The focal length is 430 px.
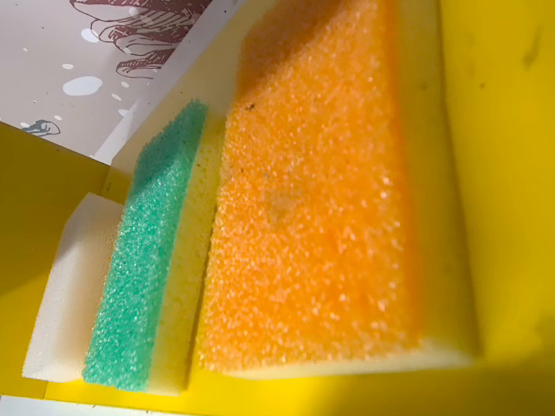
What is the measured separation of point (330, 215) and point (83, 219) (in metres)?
0.24

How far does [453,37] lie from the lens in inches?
4.17

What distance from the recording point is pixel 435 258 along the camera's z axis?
80mm

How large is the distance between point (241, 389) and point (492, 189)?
0.09 metres

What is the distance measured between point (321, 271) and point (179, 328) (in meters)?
0.09

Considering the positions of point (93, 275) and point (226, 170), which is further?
point (93, 275)

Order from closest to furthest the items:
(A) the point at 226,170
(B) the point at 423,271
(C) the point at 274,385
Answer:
1. (B) the point at 423,271
2. (C) the point at 274,385
3. (A) the point at 226,170

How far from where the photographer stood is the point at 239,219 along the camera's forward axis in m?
0.13

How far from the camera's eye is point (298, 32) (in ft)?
0.43

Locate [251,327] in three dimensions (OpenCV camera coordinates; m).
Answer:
(-0.006, 0.028, 0.107)

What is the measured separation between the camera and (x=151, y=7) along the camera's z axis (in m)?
0.42

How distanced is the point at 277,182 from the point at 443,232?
0.05 metres

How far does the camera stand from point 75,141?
2.120 feet

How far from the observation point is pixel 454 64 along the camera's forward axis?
103 millimetres

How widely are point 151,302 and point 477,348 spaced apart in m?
0.12

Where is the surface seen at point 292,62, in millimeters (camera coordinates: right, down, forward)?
(4, -40, 129)

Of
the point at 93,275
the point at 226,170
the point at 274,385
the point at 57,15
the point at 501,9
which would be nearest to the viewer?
the point at 501,9

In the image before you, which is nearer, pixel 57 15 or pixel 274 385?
pixel 274 385

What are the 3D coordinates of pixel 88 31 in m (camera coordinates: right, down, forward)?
(-0.200, -0.174, 0.458)

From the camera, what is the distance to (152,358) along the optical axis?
0.15m

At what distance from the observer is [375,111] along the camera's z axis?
0.307 feet

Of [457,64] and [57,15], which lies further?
[57,15]

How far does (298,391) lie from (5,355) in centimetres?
31.2
